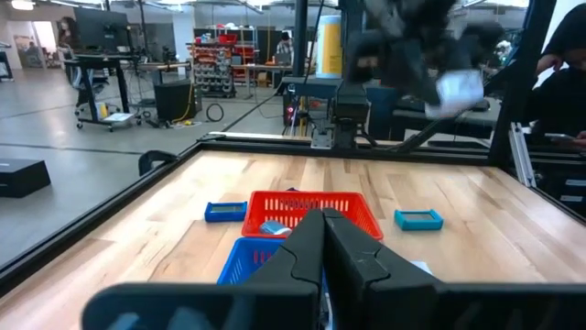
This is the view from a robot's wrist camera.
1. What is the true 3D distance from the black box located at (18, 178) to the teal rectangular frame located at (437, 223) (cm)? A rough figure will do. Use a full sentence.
In the real scene, the black box located at (18, 178) and the teal rectangular frame located at (437, 223) are separated by 299 centimetres, point to point.
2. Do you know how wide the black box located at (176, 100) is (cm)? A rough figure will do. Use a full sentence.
The physical width of the black box located at (176, 100) comes out to 53 centimetres.
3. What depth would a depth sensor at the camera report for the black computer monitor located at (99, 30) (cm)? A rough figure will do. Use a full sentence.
The distance from the camera to the black computer monitor located at (99, 30) is 333 centimetres.
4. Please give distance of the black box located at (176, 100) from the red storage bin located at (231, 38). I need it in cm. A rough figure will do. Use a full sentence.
A string stretched from the black box located at (176, 100) to the red storage bin located at (231, 38) would measure 135 centimetres.
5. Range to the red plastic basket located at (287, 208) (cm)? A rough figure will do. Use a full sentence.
The camera sees the red plastic basket located at (287, 208) at a depth of 42 centimetres.
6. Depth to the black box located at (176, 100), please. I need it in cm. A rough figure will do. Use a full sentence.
Looking through the camera, the black box located at (176, 100) is about 427 centimetres away.
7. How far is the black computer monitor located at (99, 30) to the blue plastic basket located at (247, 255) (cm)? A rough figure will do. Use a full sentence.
distance from the black computer monitor located at (99, 30) to the blue plastic basket located at (247, 255) is roughly 407 centimetres
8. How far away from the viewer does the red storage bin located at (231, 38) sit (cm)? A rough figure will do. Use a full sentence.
From where the picture was taken, the red storage bin located at (231, 38) is about 469 centimetres away.
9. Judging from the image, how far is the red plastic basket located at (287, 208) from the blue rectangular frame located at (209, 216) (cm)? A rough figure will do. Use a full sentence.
Measured point to point, the red plastic basket located at (287, 208) and the blue rectangular frame located at (209, 216) are 12 centimetres apart.
